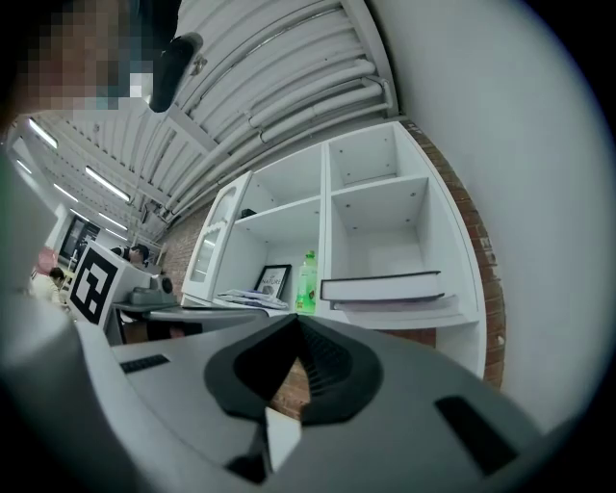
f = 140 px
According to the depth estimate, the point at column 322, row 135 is 1046 millimetres from the camera.
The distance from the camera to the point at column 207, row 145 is 1284 millimetres.
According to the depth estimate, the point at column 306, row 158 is 596 millimetres from the camera.
